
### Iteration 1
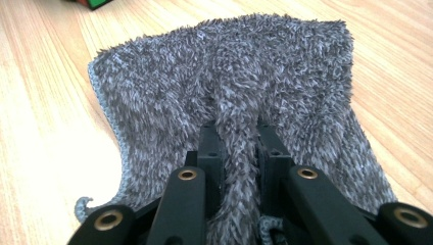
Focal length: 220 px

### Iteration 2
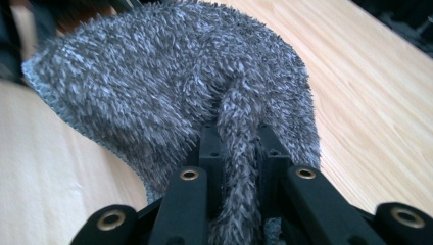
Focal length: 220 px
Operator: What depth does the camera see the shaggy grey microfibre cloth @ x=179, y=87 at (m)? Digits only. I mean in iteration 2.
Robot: 0.113

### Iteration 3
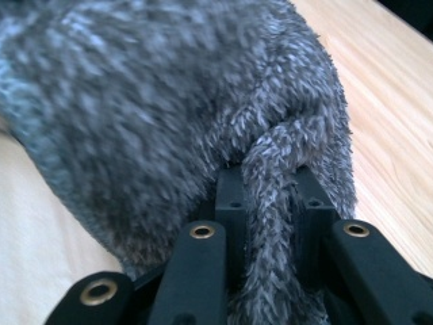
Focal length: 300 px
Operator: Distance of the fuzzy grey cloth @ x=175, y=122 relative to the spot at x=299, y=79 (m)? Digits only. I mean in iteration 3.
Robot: 0.040

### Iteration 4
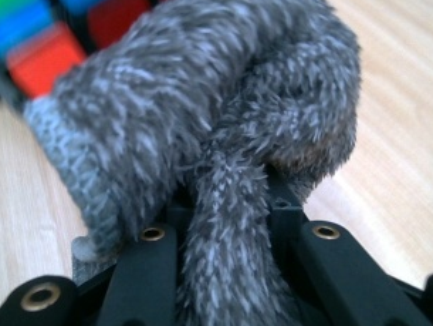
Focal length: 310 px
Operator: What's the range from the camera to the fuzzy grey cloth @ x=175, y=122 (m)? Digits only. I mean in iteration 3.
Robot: 0.084
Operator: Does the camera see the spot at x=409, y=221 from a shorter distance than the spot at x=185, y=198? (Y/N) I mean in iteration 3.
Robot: N
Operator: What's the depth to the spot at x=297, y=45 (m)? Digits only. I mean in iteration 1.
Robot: 0.148
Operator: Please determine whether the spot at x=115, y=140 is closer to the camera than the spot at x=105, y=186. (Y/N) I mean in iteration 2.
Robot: Y
